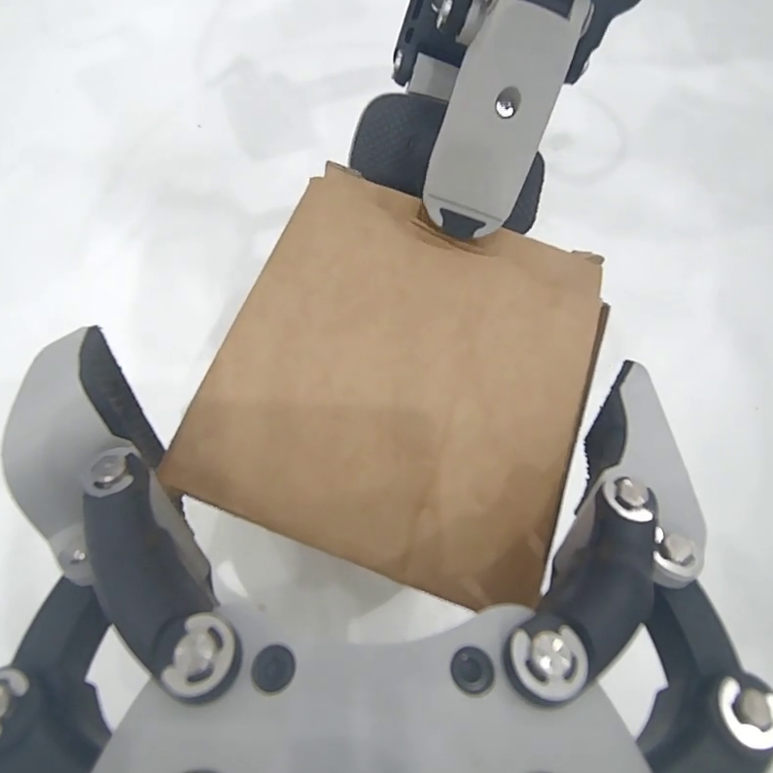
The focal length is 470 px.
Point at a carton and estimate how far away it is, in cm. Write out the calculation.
Location: (407, 404)
Opposite edges: (231, 327), (573, 446)
Span in the image = √((573 − 231)² + (446 − 327)²) = 362 px
True span ≈ 8.0 cm
Depth = focal length × true span / span in the image = 470 × 8.0 / 362 = 10.4 cm
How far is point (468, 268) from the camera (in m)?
0.115
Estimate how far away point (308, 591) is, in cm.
15.4
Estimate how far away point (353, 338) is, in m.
0.103
